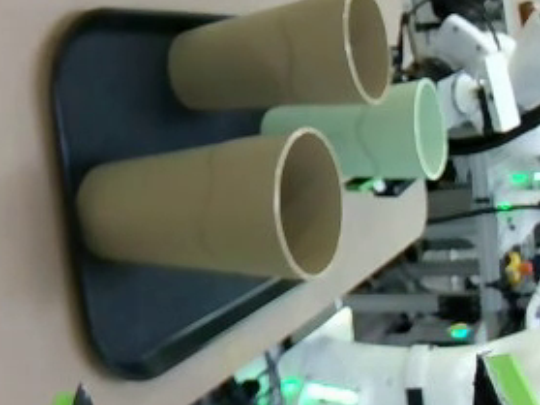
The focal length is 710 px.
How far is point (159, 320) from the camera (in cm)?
51.1
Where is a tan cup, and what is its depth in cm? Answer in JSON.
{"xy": [246, 204], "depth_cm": 36.6}
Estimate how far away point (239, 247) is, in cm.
37.5
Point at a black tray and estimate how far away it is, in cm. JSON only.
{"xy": [153, 314], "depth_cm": 50.6}
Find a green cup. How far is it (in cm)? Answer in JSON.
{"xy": [393, 140], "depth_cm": 59.9}
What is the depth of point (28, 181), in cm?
42.0
